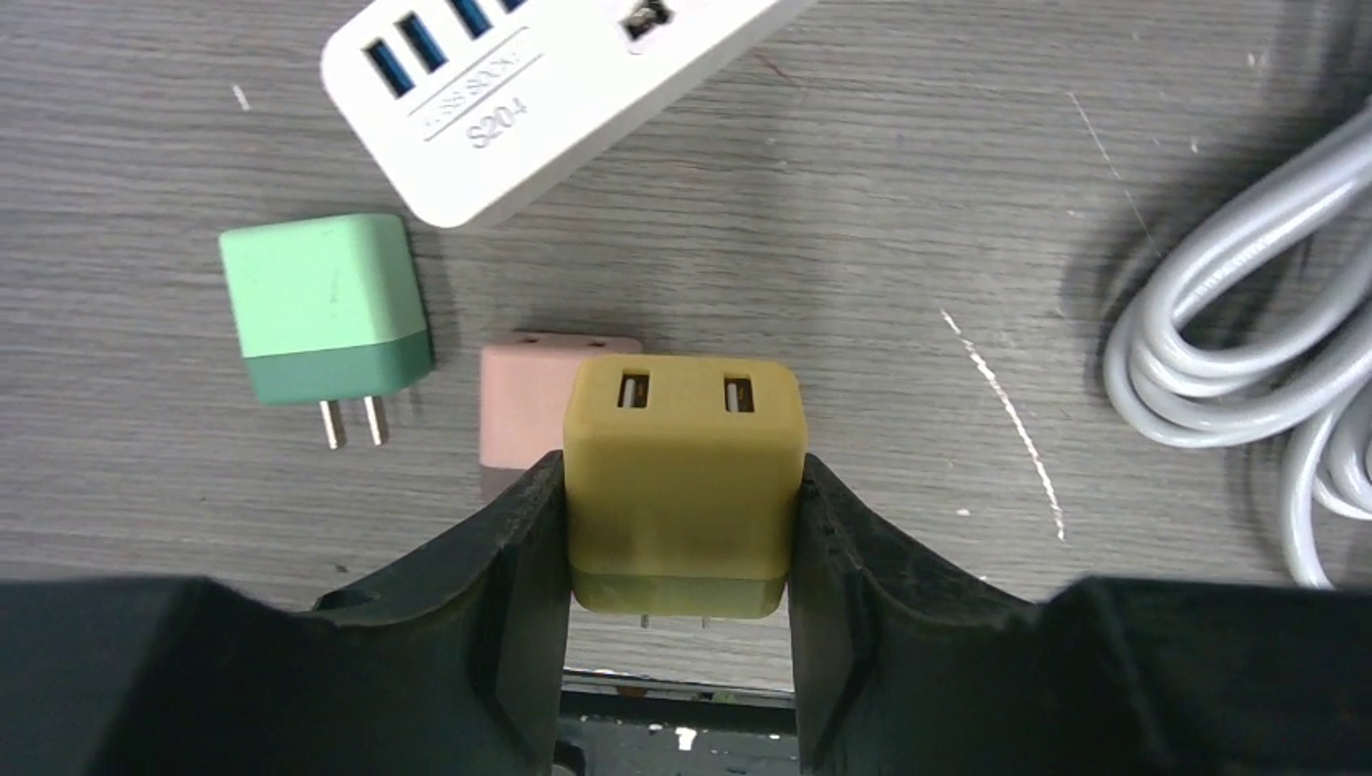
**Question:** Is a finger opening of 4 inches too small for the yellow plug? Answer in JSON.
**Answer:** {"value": false}

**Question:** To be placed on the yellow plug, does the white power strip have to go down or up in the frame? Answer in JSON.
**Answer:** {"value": "down"}

